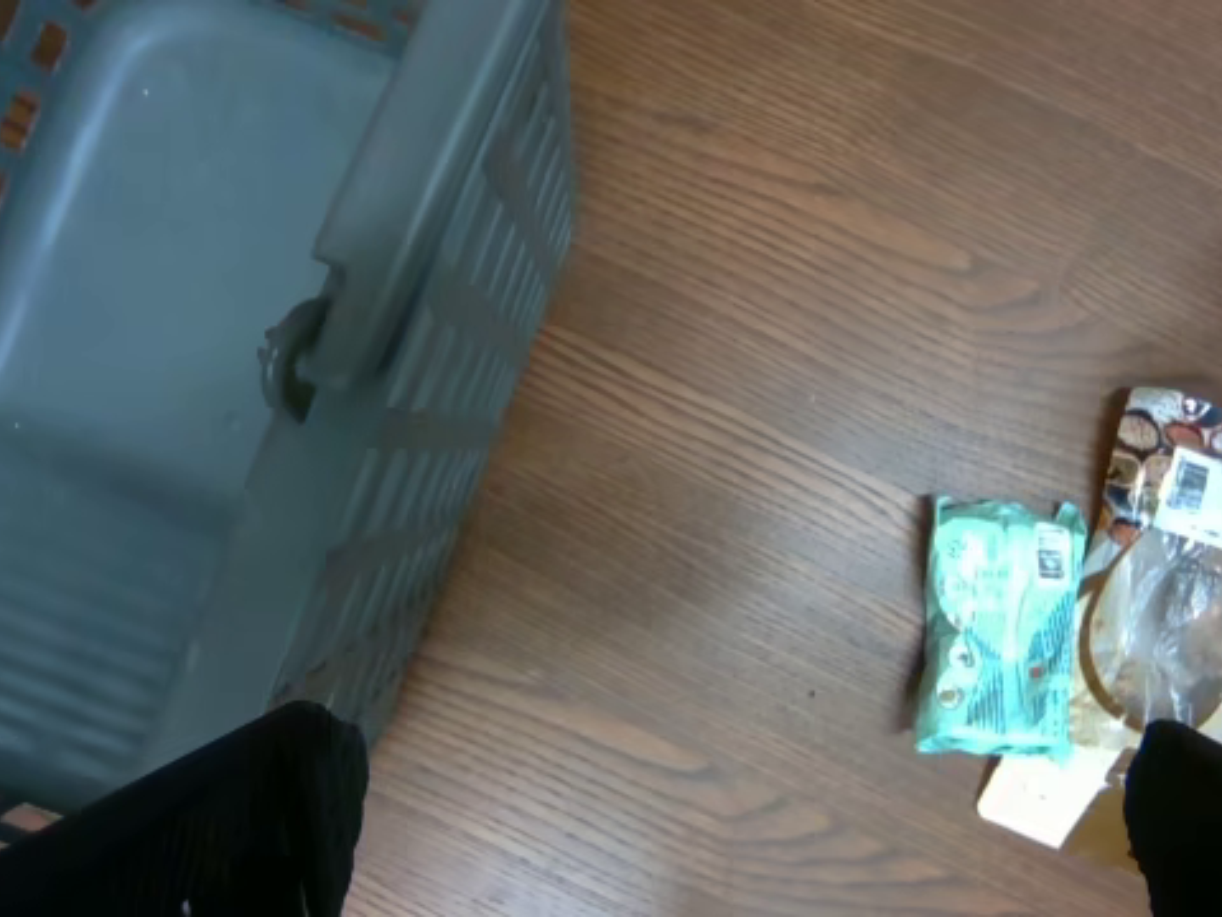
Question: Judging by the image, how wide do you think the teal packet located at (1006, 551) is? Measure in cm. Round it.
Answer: around 7 cm

